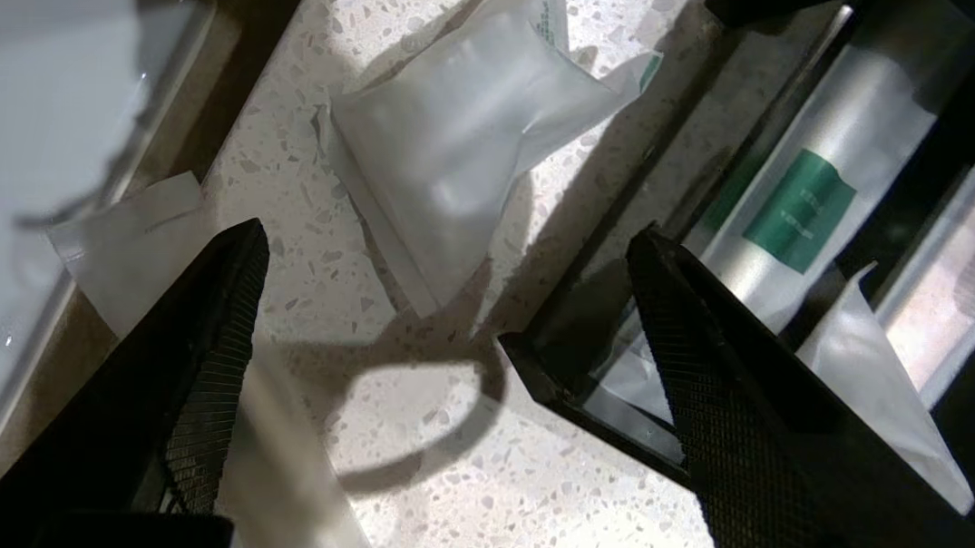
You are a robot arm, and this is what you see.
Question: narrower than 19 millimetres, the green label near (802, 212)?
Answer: No

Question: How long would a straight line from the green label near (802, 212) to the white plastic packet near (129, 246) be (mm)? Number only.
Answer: 192

